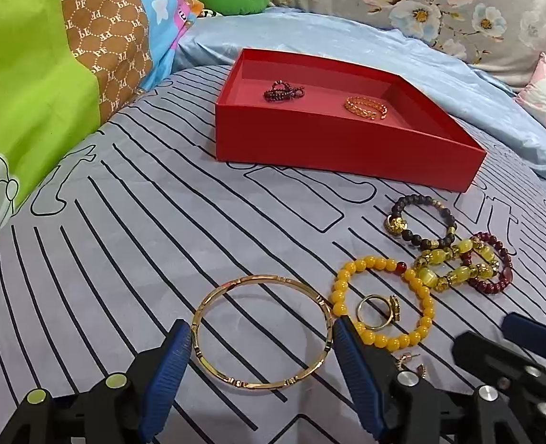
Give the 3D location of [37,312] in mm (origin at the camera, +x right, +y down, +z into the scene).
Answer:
(-130, 47, 117)

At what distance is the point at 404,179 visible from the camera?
0.24 meters

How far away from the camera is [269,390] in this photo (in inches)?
4.47

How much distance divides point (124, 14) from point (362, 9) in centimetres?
104.2

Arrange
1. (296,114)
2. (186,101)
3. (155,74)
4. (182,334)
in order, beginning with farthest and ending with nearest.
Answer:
(155,74)
(186,101)
(296,114)
(182,334)

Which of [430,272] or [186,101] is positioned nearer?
[430,272]

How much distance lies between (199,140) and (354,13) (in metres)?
1.13

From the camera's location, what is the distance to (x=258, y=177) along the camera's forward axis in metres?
0.22

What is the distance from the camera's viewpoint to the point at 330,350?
0.13 m

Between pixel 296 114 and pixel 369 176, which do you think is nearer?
pixel 296 114

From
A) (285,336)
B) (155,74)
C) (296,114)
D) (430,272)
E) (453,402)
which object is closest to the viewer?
(453,402)

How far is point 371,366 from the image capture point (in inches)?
3.08

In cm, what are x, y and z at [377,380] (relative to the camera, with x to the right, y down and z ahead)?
(3.1, 4.5, 7.2)

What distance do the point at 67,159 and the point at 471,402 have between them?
0.31 meters

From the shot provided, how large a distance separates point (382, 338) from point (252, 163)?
0.520 ft

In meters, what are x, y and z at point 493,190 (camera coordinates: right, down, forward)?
(0.259, -0.043, 0.272)

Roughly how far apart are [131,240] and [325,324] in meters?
0.12

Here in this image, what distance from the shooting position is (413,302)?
0.16m

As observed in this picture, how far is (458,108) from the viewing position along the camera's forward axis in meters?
0.43

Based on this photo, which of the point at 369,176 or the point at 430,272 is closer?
the point at 430,272

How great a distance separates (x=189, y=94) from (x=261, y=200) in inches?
8.59

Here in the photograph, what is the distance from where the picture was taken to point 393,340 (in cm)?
13.3

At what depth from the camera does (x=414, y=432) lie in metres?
0.05
